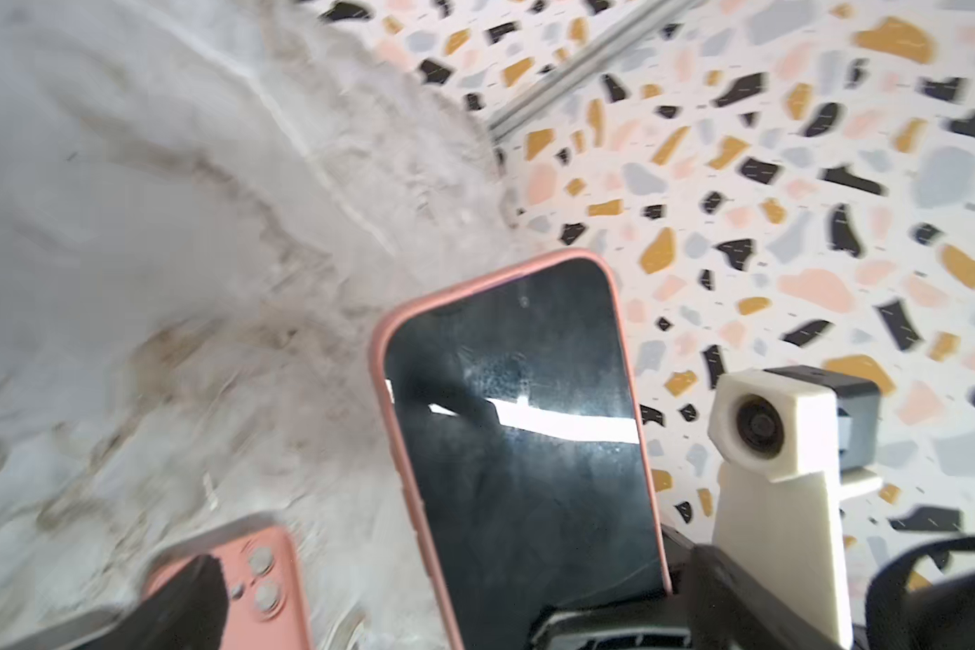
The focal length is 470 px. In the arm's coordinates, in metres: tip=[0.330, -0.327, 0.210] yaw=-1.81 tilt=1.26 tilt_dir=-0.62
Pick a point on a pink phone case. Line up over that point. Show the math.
Pink phone case: at (449, 295)
Spot straight below the gripper: (89, 639)
Offset right in the picture ≈ -0.007 m (as if seen from straight overhead; perspective puts the point's pixel right of the landing spot)
Offset up in the picture ≈ 0.060 m
Picture right, in the arm's axes = (cos(yaw), sin(yaw)) = (cos(-1.81), sin(-1.81)) = (-0.237, -0.972)
Picture up, in the arm's axes = (-sin(yaw), cos(yaw)) = (0.972, -0.237)
Move = offset right × picture right + offset up × picture up = -0.007 × (-0.237, -0.972) + 0.060 × (0.972, -0.237) = (0.060, -0.007) m
Target = tip + move = (0.330, -0.327) + (0.060, -0.007) = (0.390, -0.334) m
Distance to move = √(0.060² + (-0.007)²) = 0.060 m
Lined up before the move (within 0.02 m)? 0.060 ≥ 0.02, so no
